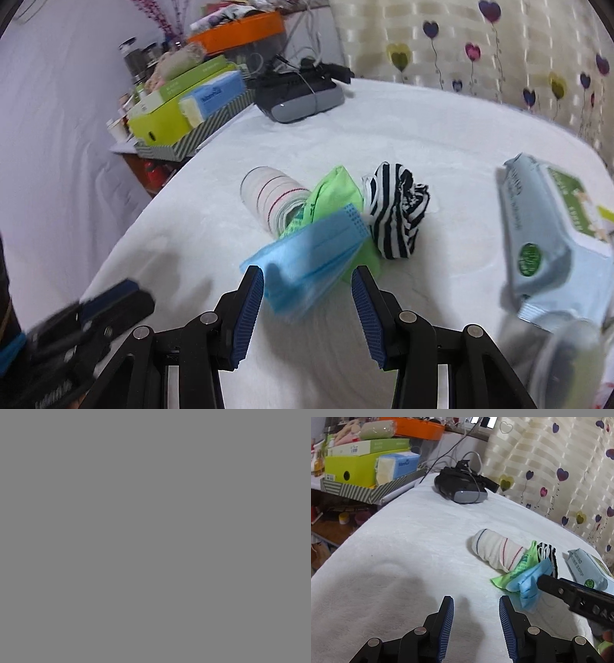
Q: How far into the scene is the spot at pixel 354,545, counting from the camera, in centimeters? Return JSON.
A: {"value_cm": 19.1}
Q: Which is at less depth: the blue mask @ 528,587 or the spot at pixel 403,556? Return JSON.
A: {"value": "blue mask @ 528,587"}
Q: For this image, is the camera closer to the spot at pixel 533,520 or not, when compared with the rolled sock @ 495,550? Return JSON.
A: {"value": false}
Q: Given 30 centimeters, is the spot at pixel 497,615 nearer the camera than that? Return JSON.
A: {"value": true}
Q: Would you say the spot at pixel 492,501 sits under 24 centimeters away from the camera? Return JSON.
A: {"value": false}
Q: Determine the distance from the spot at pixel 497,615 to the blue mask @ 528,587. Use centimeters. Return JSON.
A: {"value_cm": 5.1}
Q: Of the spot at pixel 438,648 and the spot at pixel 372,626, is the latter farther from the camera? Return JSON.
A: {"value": true}
